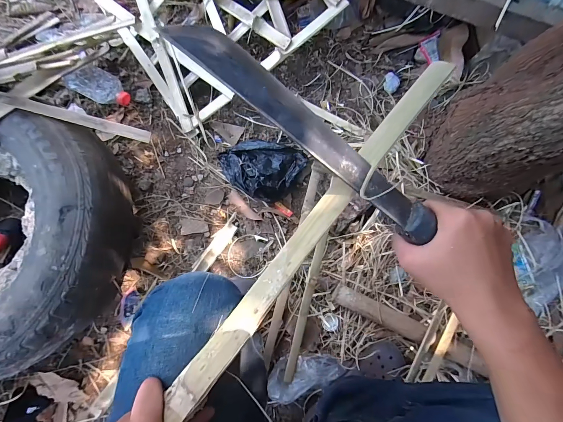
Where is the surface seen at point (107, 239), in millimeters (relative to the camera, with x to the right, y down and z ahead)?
(-344, 56, 568)

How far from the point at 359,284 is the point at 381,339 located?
0.133 meters

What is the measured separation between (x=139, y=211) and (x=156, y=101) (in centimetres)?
31.8

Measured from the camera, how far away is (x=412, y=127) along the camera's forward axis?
2.535 feet

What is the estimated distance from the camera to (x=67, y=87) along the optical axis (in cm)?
79.2

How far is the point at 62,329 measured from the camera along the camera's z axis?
52.6 centimetres

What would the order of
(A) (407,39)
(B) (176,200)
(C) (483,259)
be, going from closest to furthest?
1. (C) (483,259)
2. (B) (176,200)
3. (A) (407,39)

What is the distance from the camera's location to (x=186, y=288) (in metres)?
0.281

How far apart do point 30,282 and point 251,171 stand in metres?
0.484

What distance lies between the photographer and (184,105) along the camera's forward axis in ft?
2.527

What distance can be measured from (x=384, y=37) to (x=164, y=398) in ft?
3.216

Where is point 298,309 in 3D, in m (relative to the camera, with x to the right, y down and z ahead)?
(0.039, 0.233, 0.676)

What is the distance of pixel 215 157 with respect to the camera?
0.770m

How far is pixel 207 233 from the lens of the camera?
72.8 centimetres

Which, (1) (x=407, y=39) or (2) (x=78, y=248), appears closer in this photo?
(2) (x=78, y=248)

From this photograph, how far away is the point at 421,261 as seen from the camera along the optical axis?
10.57 inches

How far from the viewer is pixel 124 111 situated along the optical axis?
798mm

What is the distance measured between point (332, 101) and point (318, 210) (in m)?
0.639

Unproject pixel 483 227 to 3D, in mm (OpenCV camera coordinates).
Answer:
(175, 14, 248)

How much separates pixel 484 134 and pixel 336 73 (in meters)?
0.453

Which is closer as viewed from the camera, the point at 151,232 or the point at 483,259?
the point at 483,259

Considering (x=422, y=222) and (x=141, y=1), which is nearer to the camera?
(x=422, y=222)

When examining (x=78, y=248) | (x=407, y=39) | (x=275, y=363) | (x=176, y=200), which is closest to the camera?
(x=78, y=248)
